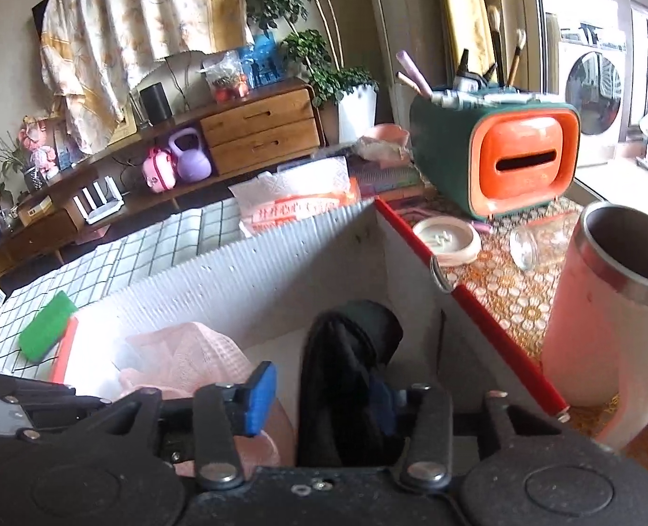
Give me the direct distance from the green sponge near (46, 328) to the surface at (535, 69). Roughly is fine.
165 centimeters
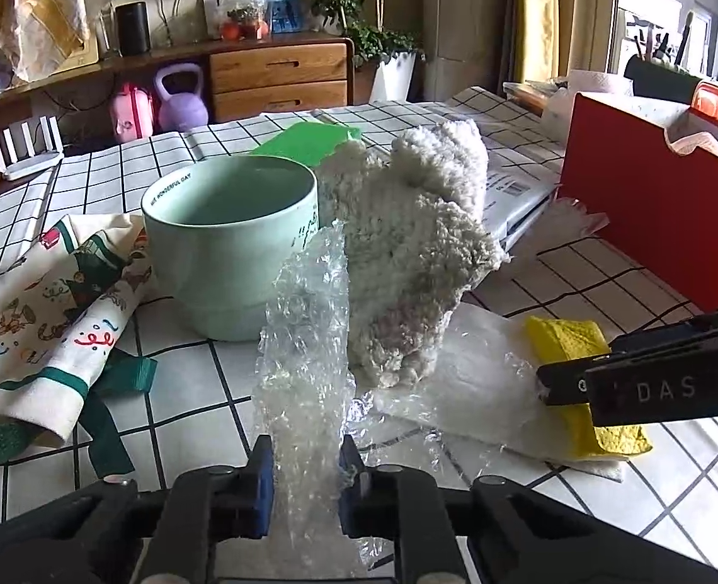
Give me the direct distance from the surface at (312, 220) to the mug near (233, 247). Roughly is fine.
4 centimeters
